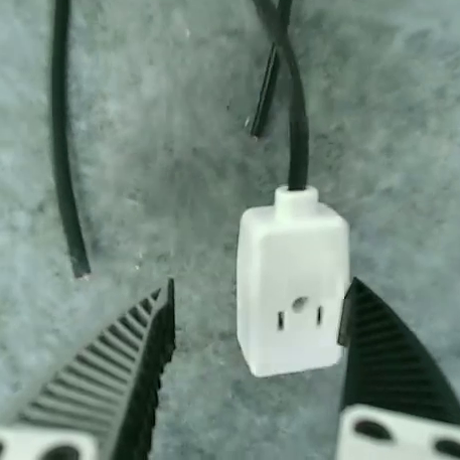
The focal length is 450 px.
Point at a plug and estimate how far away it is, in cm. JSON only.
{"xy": [294, 279], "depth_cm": 12.3}
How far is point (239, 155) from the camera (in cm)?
14.1
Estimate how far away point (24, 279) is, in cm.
14.6
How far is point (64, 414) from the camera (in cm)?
7.9
